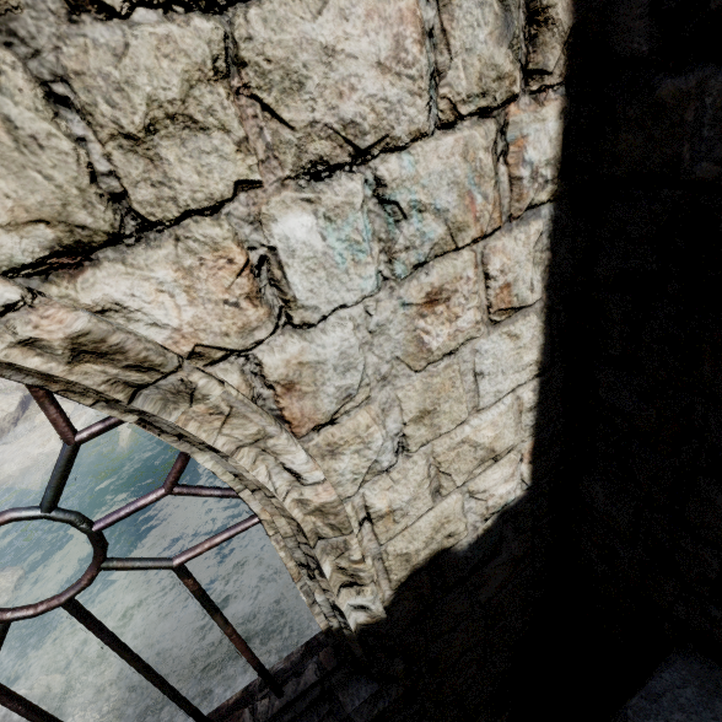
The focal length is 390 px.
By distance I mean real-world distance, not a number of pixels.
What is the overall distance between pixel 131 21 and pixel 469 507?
236cm

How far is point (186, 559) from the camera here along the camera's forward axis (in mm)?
1635

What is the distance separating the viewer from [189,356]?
1158 millimetres

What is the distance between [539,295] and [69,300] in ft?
5.94

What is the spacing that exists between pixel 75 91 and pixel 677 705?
3.60 metres

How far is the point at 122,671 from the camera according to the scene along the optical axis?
1174 centimetres

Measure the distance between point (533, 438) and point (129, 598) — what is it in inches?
690

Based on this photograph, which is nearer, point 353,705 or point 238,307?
point 238,307

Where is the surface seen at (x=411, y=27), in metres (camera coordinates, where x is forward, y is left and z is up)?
(1.15, -0.15, 0.97)

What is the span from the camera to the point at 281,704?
228cm

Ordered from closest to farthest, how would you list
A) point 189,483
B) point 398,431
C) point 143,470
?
point 398,431 < point 189,483 < point 143,470

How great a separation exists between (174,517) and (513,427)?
61.5ft

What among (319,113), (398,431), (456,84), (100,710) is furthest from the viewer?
(100,710)

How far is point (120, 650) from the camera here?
1.63 meters

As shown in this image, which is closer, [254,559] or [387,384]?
[387,384]

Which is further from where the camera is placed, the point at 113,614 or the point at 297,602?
the point at 113,614

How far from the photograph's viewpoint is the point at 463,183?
1430mm

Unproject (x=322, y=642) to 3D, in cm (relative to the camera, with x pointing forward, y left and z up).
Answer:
(261, 26, -189)

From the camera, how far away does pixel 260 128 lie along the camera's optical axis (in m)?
1.04

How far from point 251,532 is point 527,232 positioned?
16.3 meters

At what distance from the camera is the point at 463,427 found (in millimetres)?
1933

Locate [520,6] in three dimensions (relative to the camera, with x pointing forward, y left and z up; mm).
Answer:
(1298, -517, 1152)

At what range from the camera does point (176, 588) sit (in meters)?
14.2
